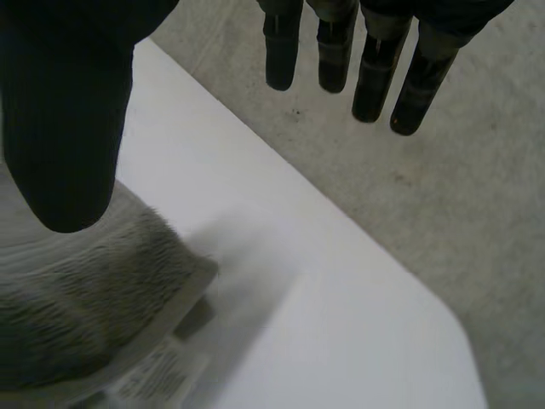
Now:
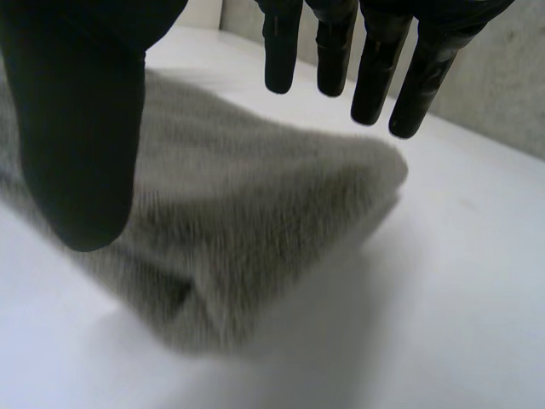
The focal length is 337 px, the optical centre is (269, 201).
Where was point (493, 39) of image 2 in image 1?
[307, 71]
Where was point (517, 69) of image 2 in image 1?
[325, 102]
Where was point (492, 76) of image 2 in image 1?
[306, 105]
